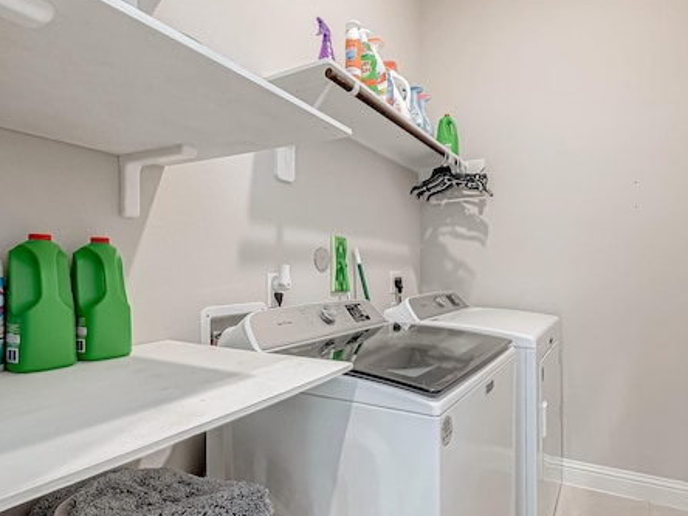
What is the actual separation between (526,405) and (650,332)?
3.54 ft

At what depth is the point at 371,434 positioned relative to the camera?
94 centimetres

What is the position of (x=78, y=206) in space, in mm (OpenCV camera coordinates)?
(-597, -114, 1047)

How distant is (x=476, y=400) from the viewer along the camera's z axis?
106 centimetres

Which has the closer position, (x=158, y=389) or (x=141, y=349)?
(x=158, y=389)

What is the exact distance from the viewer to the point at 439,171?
244 cm

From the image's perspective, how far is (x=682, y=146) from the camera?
198 cm

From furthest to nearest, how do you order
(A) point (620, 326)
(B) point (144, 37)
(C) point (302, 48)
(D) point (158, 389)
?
1. (A) point (620, 326)
2. (C) point (302, 48)
3. (D) point (158, 389)
4. (B) point (144, 37)

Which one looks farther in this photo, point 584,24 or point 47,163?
point 584,24

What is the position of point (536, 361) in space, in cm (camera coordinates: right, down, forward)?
(76, 41, 154)

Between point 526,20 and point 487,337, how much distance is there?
2029mm

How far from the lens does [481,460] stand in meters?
1.07

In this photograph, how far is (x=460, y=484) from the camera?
3.12 feet

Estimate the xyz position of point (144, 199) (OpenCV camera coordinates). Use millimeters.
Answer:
(-510, -151, 1176)

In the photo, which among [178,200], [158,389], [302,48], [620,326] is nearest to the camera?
[158,389]

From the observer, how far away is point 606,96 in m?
2.19

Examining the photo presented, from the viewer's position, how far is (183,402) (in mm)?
675

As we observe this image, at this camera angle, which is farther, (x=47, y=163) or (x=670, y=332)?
(x=670, y=332)

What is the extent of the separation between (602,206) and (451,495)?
1.93m

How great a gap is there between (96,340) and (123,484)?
297mm

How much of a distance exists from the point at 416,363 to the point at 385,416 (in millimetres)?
224

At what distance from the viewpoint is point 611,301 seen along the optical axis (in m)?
2.13

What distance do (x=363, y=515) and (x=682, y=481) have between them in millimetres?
2051
